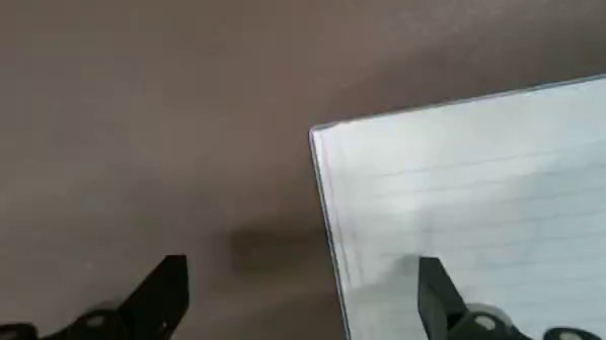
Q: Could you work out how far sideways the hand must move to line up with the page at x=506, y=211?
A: Right 3.1 inches
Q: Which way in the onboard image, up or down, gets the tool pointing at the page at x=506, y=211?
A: Up
